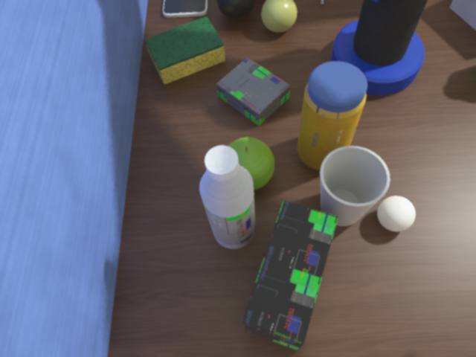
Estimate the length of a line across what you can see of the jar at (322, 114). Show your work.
Physical size ≈ 6.3 cm
Edges: (302, 112), (358, 119)
Apparent size = √((358 - 302)² + (119 - 112)²) = 56 px
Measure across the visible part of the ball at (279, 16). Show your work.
Physical size ≈ 5.3 cm
Edges: (262, 16), (296, 16)
Apparent size = 296 - 262 = 34 px
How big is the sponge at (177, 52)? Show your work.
Physical size ≈ 10.8 cm
Edges: (153, 62), (219, 36)
Apparent size = √((219 - 153)² + (62 - 36)²) = 71 px
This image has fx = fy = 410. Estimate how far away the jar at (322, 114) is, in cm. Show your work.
Distance from the camera = focal length × physical size / apparent size = 410 × 6.3 / 56 = 46.1 cm
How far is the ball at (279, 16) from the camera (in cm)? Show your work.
Distance from the camera = focal length × physical size / apparent size = 410 × 5.3 / 34 = 63.9 cm
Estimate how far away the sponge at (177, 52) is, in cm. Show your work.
Distance from the camera = focal length × physical size / apparent size = 410 × 10.8 / 71 = 62.4 cm
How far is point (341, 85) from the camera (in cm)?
43.5
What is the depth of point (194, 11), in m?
0.697
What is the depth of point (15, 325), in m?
0.290
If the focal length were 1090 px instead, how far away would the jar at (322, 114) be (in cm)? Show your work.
Distance from the camera = focal length × physical size / apparent size = 1090 × 6.3 / 56 = 122.6 cm
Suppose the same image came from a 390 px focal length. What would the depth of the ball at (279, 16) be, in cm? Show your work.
Distance from the camera = focal length × physical size / apparent size = 390 × 5.3 / 34 = 60.8 cm
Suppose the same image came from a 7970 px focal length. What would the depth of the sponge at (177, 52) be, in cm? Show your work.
Distance from the camera = focal length × physical size / apparent size = 7970 × 10.8 / 71 = 1212.3 cm
